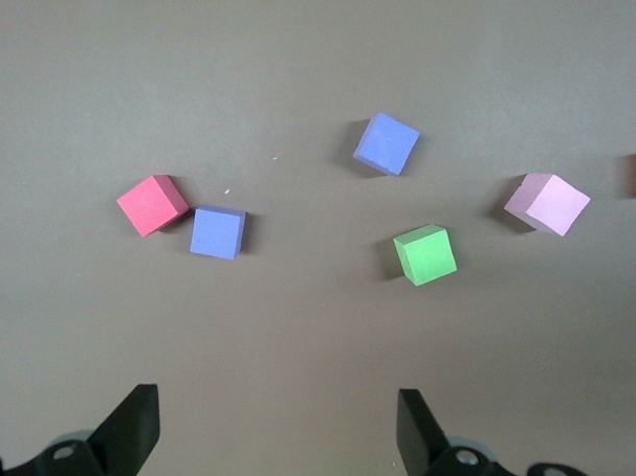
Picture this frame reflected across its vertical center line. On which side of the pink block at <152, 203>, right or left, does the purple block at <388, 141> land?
left
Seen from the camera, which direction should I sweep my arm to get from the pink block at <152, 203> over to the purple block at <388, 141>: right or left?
right
